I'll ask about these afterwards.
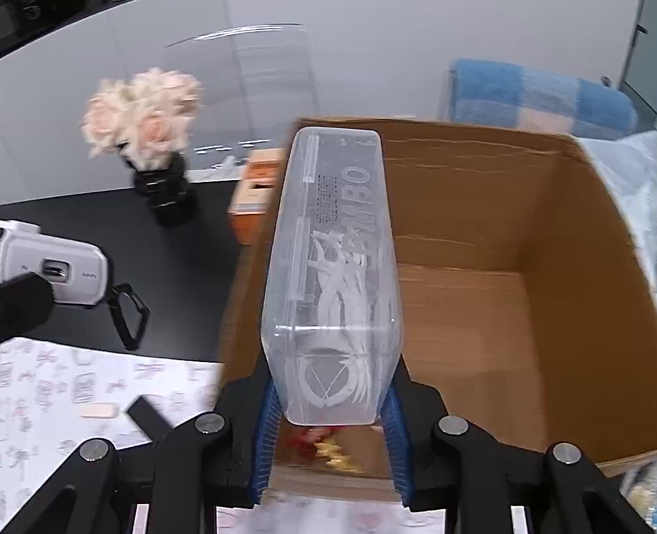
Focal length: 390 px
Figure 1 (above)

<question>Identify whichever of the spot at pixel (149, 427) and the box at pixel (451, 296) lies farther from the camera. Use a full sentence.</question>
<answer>Between the spot at pixel (149, 427) and the box at pixel (451, 296), the object deeper in the scene is the box at pixel (451, 296).</answer>
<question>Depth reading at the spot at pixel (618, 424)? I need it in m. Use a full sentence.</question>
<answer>The depth of the spot at pixel (618, 424) is 0.204 meters.</answer>
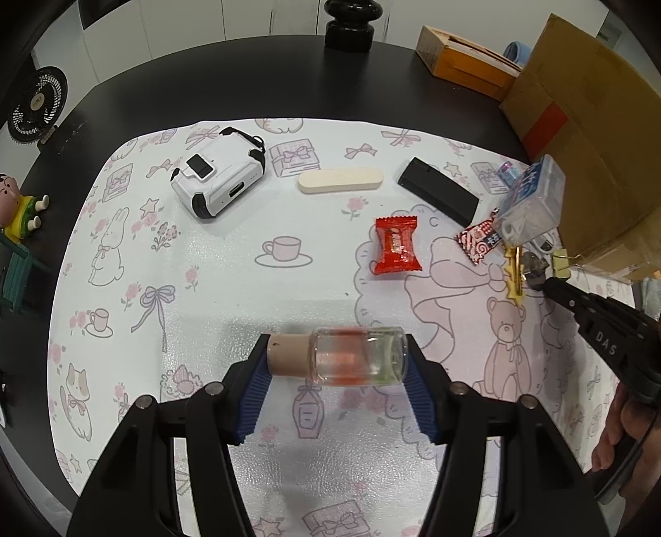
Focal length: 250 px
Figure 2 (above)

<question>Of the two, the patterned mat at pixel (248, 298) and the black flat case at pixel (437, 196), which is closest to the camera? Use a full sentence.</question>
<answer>Of the patterned mat at pixel (248, 298) and the black flat case at pixel (437, 196), the shallower in depth is the patterned mat.</answer>
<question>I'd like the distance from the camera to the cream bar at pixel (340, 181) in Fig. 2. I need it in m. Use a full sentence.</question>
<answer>From the look of it, the cream bar at pixel (340, 181) in Fig. 2 is 0.172 meters from the camera.</answer>
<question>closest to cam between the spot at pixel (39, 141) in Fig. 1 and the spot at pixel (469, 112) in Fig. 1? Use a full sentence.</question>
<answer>Measured from the camera, the closer of the spot at pixel (39, 141) in Fig. 1 and the spot at pixel (469, 112) in Fig. 1 is the spot at pixel (469, 112) in Fig. 1.</answer>
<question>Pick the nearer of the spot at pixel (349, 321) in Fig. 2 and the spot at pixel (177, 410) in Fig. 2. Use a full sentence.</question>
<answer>Of the spot at pixel (349, 321) in Fig. 2 and the spot at pixel (177, 410) in Fig. 2, the one in front from the camera's view is the spot at pixel (177, 410) in Fig. 2.</answer>
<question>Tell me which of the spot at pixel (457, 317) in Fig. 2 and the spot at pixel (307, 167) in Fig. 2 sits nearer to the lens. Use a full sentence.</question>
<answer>Comparing how far the spot at pixel (457, 317) in Fig. 2 and the spot at pixel (307, 167) in Fig. 2 are from the camera, the nearer is the spot at pixel (457, 317) in Fig. 2.</answer>
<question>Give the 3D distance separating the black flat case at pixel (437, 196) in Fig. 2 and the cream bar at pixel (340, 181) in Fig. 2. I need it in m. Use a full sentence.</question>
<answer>The black flat case at pixel (437, 196) in Fig. 2 and the cream bar at pixel (340, 181) in Fig. 2 are 0.074 meters apart.</answer>
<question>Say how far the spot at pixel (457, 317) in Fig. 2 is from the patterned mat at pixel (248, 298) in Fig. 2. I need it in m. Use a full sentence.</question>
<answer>Measured point to point, the spot at pixel (457, 317) in Fig. 2 and the patterned mat at pixel (248, 298) in Fig. 2 are 0.134 meters apart.</answer>
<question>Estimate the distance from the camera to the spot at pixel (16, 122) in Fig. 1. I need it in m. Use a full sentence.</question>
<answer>The depth at the spot at pixel (16, 122) in Fig. 1 is 1.217 meters.</answer>
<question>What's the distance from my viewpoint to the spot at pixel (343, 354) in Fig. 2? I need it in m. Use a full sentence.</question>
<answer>The range from the camera to the spot at pixel (343, 354) in Fig. 2 is 0.106 meters.</answer>
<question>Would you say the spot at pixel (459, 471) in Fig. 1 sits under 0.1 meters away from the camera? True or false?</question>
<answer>true</answer>
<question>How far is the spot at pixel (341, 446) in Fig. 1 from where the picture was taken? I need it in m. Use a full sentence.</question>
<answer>The estimated depth of the spot at pixel (341, 446) in Fig. 1 from the camera is 0.345 meters.</answer>
